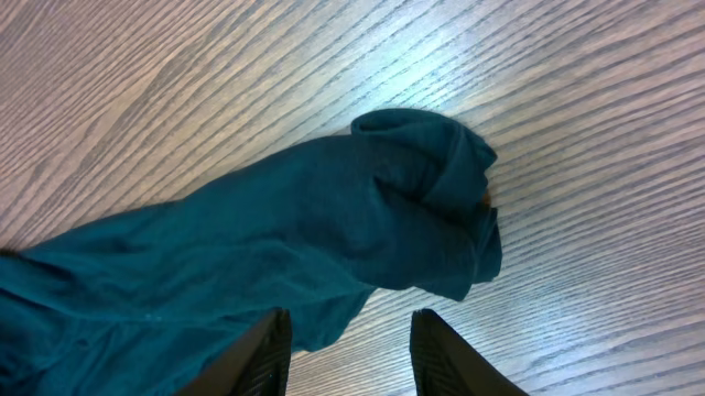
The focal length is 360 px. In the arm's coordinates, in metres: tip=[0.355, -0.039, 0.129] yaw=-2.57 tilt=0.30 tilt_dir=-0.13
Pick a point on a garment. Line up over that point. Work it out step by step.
Garment: at (430, 209)
Going straight down, the gripper lands at: (397, 210)
Offset right in the picture ≈ 0.018 m
Offset up in the picture ≈ -0.001 m
Picture right, in the arm's axes = (cos(yaw), sin(yaw)) = (cos(-2.57), sin(-2.57)) = (-0.841, -0.541)
Picture up, in the arm's axes = (-sin(yaw), cos(yaw)) = (0.541, -0.841)
Move = offset right · picture right + offset up · picture up = 0.018 · (-0.841, -0.541) + (-0.001) · (0.541, -0.841) = (-0.016, -0.009) m
Target = tip + move = (0.355, -0.039) + (-0.016, -0.009) = (0.339, -0.048) m
Distance to move = √((-0.016)² + (-0.009)²) = 0.018 m
Lined up before the move (within 0.02 m)? 0.018 < 0.02, so yes
